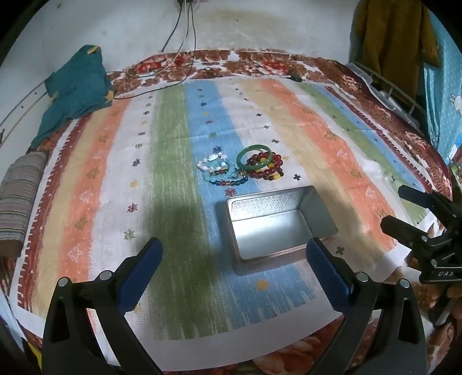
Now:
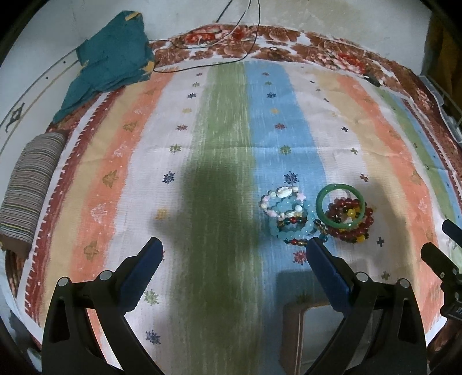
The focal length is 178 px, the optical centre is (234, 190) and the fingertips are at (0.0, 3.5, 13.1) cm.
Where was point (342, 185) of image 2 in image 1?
[254, 146]
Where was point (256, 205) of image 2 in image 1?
[194, 167]
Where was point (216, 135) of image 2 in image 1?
[165, 134]
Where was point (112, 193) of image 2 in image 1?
[95, 181]
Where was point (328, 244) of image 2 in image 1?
[250, 182]
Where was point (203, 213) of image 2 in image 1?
[160, 176]
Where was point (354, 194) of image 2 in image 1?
[264, 149]
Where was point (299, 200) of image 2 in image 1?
[222, 159]
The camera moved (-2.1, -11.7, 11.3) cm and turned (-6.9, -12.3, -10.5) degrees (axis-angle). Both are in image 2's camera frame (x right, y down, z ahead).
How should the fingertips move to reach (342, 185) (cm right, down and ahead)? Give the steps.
Same point in image 1: (254, 146)
Lens distortion: significant, but it mostly cancels in the depth
Corrected for the turn = (254, 146) rotated by (6.9, 12.3, 10.5) degrees = (306, 128)
Shift in y = 128 − 185 = -57 px
Pixels from centre = 128 − 190 = -62 px
Depth = (focal length × move down − pixels from centre × move ahead) / shift = (178 × (-11.7) − (-62) × 11.3) / (-57) = (-2082.6 − (-700.6)) / (-57) = -1382 / (-57) = 24.2 cm
Right of the camera ≈ 17.0 cm
Down from the camera ≈ -0.7 cm
Offset = (right, down, depth) − fingertips = (17.0, -0.7, 24.2) − (0.0, 3.5, 13.1) = (17.0, -4.2, 11.1) cm
If I closed now, would that point be between the fingertips? no
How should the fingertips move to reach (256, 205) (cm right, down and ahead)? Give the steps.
Same point in image 1: (194, 167)
Lens distortion: small
Corrected for the turn = (194, 167) rotated by (6.9, 12.3, 10.5) degrees = (239, 142)
Shift in y = 142 − 205 = -63 px
Pixels from centre = 142 − 190 = -48 px
Depth = (focal length × move down − pixels from centre × move ahead) / shift = (178 × (-11.7) − (-48) × 11.3) / (-63) = (-2082.6 − (-542.4)) / (-63) = -1540.2 / (-63) = 24.4 cm
Right of the camera ≈ 3.1 cm
Down from the camera ≈ 2.2 cm
Offset = (right, down, depth) − fingertips = (3.1, 2.2, 24.4) − (0.0, 3.5, 13.1) = (3.1, -1.3, 11.3) cm
If I closed now, would that point be between the fingertips? no
